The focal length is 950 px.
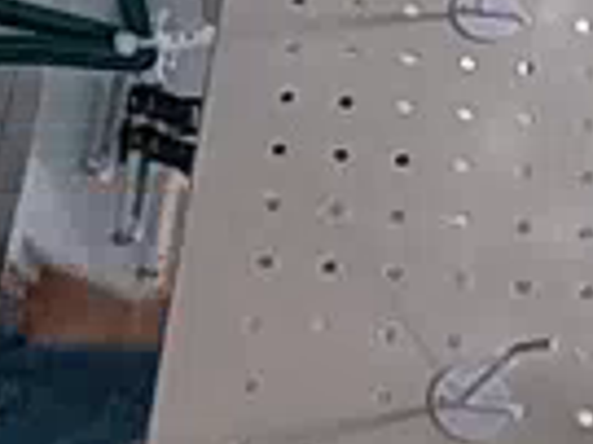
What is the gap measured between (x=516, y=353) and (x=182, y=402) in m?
0.14

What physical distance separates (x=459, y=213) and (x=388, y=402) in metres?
0.10

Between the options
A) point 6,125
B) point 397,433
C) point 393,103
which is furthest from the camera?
point 6,125

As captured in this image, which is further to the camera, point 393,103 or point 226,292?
point 393,103

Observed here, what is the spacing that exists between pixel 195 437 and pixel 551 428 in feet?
0.49

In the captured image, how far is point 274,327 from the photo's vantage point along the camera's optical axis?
16.38 inches

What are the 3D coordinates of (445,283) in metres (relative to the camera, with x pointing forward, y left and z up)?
(0.424, -0.067, -0.028)

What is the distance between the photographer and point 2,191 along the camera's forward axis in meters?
0.94

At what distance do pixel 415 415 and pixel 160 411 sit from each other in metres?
0.11

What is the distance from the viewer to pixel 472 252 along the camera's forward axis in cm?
43.1

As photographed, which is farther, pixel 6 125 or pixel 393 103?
pixel 6 125

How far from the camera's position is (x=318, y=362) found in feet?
1.34

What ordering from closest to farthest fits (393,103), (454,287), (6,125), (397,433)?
(397,433), (454,287), (393,103), (6,125)

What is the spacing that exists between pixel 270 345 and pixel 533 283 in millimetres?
121

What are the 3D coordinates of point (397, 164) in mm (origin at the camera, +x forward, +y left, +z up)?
(451, -48, 26)

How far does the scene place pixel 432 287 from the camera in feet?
1.39

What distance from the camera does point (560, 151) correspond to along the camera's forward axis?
17.83 inches

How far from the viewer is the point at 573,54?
0.48 metres

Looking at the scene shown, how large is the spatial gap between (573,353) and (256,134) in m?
0.18

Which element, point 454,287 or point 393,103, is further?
point 393,103

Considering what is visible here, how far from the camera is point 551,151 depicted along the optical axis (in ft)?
1.49

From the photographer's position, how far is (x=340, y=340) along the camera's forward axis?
41.3cm

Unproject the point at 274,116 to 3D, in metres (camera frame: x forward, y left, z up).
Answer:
(0.463, 0.010, 0.050)
